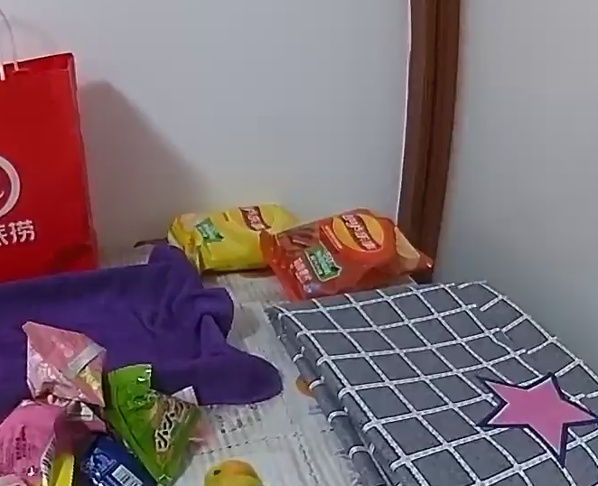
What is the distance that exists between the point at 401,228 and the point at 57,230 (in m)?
0.529

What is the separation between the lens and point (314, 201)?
33.20 inches

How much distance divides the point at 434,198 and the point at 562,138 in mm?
278

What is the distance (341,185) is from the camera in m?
0.847

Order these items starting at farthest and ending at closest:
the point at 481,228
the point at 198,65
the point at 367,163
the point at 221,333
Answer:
1. the point at 367,163
2. the point at 481,228
3. the point at 198,65
4. the point at 221,333

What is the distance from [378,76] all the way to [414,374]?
47.8 centimetres

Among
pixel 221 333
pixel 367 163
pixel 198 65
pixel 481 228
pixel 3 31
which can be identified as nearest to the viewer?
pixel 221 333

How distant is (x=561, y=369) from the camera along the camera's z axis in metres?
0.499

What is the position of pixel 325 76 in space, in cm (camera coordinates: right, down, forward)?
(4.5, -23.8, 77.0)

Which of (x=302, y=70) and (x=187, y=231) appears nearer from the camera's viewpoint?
(x=187, y=231)

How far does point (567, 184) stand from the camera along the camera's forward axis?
23.37 inches

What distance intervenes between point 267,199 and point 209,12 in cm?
28.4

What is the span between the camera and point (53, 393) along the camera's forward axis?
374 millimetres

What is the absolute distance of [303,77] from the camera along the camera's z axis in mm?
758

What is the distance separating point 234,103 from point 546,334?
481 mm

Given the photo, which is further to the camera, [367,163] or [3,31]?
[367,163]

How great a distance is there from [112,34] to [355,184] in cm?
41.2

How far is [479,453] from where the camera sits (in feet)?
1.251

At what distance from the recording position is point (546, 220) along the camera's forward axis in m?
0.637

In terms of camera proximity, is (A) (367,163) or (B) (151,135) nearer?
(B) (151,135)

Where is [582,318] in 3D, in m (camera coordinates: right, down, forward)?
(0.331, 0.065, 0.585)

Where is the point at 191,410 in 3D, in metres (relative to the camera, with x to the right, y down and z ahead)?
(-0.082, 0.128, 0.408)

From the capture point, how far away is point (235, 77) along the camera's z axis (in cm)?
72.8
